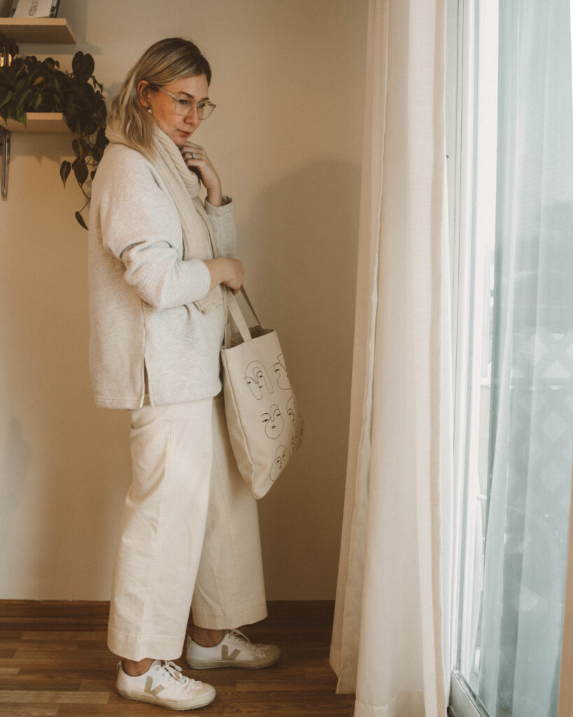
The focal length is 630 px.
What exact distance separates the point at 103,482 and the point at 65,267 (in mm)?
674

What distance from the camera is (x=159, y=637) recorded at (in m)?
1.48

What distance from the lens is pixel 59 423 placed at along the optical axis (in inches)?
77.1

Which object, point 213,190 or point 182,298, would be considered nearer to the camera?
point 182,298

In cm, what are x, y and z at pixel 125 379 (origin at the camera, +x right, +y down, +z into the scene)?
(-36, 5, 142)

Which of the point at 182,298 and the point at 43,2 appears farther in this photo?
the point at 43,2

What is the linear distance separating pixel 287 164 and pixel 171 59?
21.7 inches

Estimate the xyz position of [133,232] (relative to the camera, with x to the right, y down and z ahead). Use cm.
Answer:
(-32, -27, 132)

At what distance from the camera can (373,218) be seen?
1.35 m

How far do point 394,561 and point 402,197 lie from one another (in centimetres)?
71

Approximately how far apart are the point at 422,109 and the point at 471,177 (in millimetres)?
258

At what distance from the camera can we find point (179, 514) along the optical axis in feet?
4.85

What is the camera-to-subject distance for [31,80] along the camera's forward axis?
1704 mm

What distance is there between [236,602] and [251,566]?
10 centimetres

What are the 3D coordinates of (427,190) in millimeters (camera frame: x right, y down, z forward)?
(255, -304, 1135)

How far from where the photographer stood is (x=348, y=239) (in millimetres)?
1938

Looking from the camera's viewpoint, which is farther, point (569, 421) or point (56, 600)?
point (56, 600)

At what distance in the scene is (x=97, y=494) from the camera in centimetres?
197

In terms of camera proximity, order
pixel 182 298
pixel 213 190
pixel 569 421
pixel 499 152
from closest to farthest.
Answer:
1. pixel 569 421
2. pixel 499 152
3. pixel 182 298
4. pixel 213 190

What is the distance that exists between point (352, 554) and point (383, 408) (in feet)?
1.35

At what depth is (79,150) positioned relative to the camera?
178cm

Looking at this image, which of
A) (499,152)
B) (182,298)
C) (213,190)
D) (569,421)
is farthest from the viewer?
(213,190)

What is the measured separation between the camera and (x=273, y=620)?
1.97 meters
